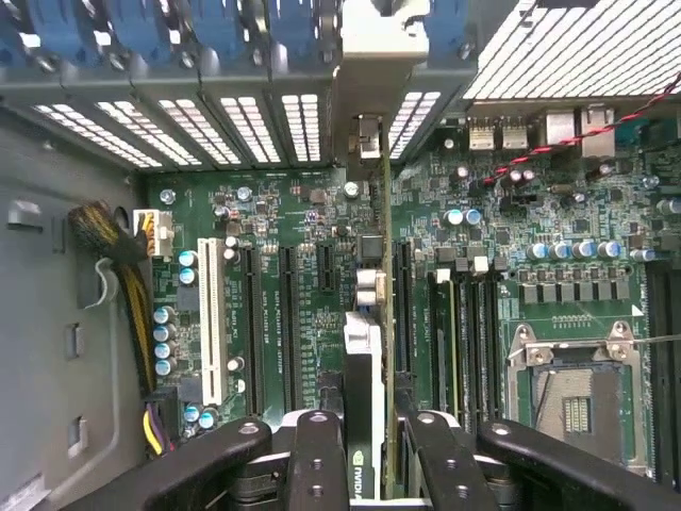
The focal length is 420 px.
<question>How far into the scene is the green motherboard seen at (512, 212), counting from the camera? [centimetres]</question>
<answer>23.4cm.</answer>
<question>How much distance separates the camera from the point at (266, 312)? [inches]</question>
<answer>9.0in.</answer>
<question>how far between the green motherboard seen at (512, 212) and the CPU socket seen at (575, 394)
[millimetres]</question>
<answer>107mm.</answer>
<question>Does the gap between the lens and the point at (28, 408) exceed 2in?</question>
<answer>Yes.</answer>
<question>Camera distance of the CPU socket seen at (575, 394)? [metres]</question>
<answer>0.231m.</answer>
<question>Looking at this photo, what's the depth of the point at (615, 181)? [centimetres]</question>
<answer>23.6cm.</answer>
